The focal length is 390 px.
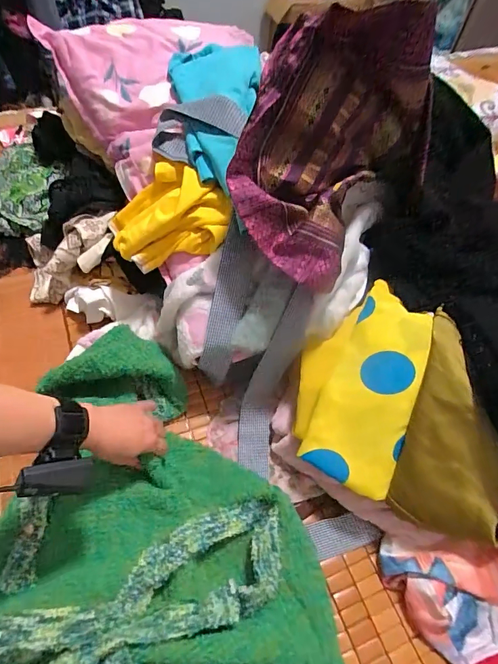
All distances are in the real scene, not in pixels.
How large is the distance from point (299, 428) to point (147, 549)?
0.782 ft

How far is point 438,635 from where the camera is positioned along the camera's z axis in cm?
47.1

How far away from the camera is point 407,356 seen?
50.0cm

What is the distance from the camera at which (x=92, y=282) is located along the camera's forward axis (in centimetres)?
65.2

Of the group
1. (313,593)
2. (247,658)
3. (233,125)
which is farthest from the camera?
(233,125)

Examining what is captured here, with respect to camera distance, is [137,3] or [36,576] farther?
[137,3]

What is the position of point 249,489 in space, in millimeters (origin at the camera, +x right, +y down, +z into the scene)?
(0, 207, 513)

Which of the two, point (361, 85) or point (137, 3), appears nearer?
point (361, 85)

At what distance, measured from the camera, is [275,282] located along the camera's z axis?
0.52 meters

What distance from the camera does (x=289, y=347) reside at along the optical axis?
55.9 cm

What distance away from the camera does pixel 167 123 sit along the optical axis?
597 mm

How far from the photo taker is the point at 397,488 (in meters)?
0.49

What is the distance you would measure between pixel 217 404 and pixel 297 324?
0.19 m

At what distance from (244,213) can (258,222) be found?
0.064ft

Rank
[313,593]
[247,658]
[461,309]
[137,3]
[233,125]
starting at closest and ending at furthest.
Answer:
[247,658]
[313,593]
[461,309]
[233,125]
[137,3]

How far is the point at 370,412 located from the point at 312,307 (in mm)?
153

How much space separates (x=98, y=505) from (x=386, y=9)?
671 mm

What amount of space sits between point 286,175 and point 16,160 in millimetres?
550

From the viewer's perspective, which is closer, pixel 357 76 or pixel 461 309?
pixel 357 76

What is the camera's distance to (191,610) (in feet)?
1.43

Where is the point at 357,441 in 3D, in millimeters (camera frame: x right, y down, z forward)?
(137, 139, 500)

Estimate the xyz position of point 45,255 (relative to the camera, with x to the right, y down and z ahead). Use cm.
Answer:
(-36.9, -13.9, 70.5)

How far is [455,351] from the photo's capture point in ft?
1.59
